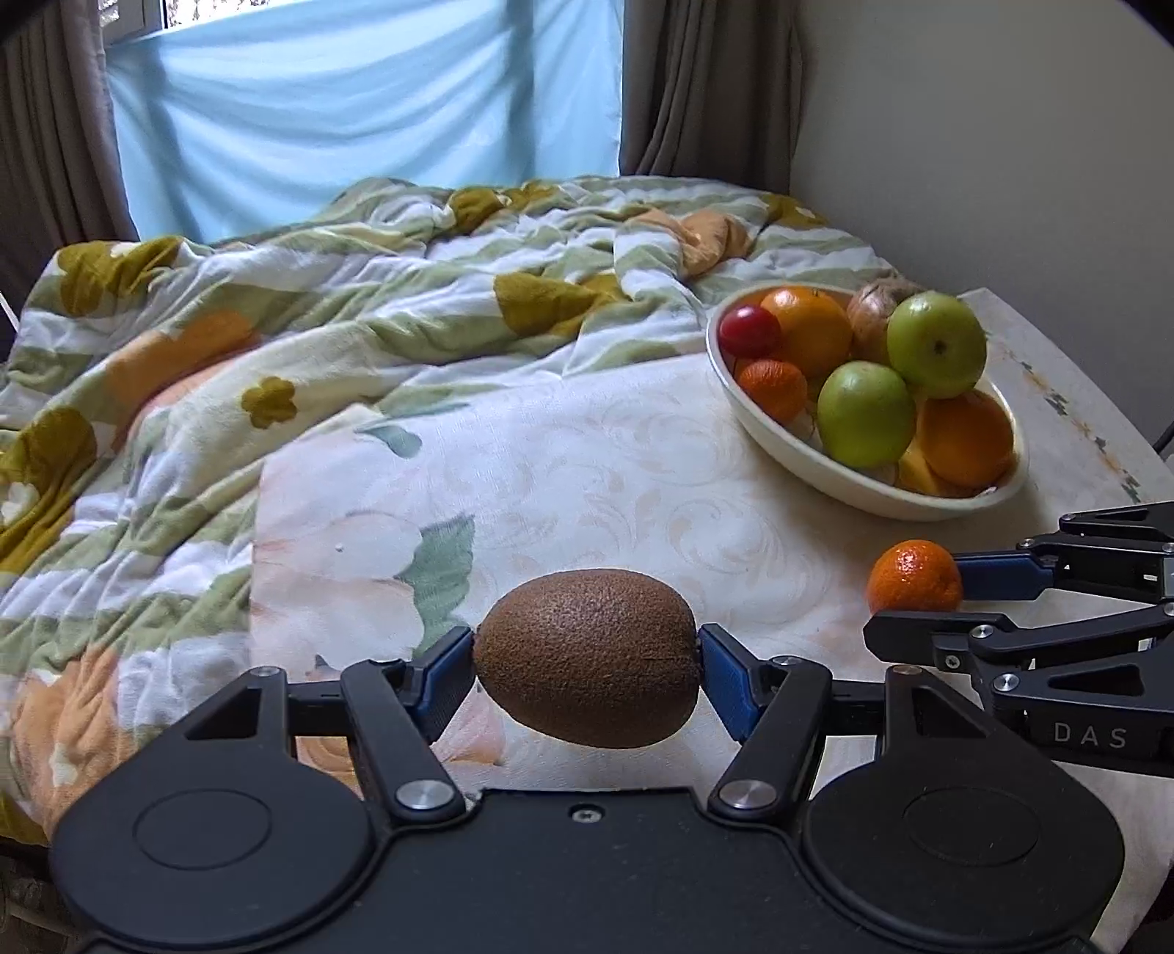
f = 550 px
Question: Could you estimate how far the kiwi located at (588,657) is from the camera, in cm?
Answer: 12.4 centimeters.

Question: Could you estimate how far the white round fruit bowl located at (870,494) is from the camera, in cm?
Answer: 20.9 centimeters.

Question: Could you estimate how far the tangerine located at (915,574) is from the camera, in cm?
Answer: 16.4 centimeters.

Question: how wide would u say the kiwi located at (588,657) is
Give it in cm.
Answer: 5.5 centimeters.

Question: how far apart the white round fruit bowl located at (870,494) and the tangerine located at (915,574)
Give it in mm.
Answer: 54 millimeters.

